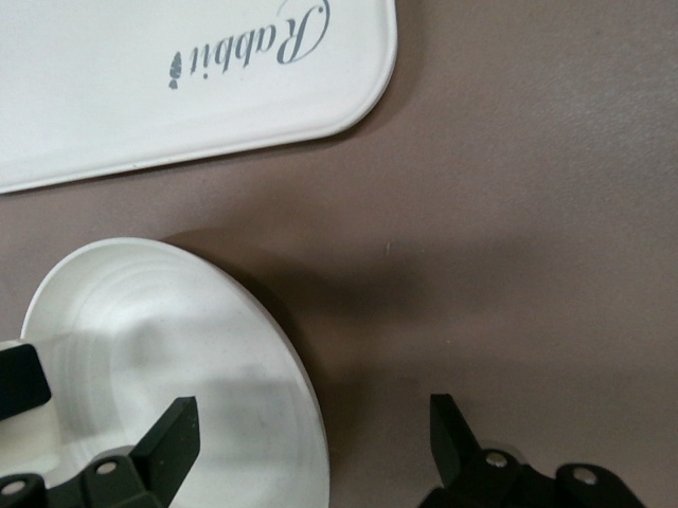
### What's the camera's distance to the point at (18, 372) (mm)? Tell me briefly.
The z-distance from the camera to the point at (18, 372) is 189 mm.

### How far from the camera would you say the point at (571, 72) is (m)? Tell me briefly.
Along the camera's viewing axis, the point at (571, 72) is 0.140 m out.

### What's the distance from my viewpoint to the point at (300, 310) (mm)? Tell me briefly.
From the viewpoint of this photo, the point at (300, 310) is 191 mm away.

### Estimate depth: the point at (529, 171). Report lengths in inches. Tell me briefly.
The camera is separated from the point at (529, 171) by 5.9 in.

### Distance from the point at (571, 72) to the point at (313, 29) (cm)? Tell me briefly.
The distance separating the point at (313, 29) and the point at (571, 72) is roughly 10.0 cm.

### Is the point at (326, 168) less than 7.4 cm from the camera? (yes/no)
No.

